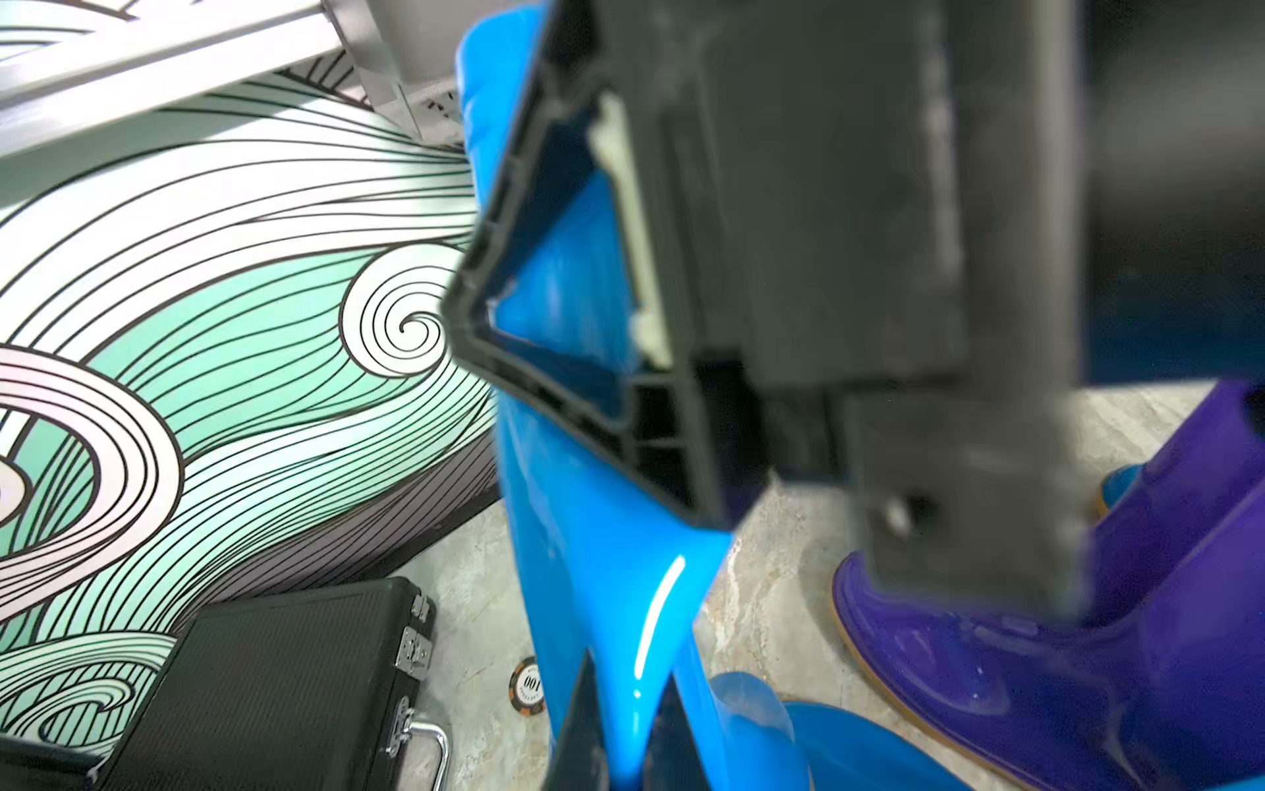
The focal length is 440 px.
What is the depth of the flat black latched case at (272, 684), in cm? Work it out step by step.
True span ≈ 21.3 cm
Endpoints: (155, 684), (421, 684)
Span in pixels = 421 - 155 = 266 px
Distance = focal length × true span / span in pixels = 440 × 21.3 / 266 = 35.2 cm
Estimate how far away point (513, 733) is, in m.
0.338
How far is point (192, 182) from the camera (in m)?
0.271
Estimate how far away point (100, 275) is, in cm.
26.8
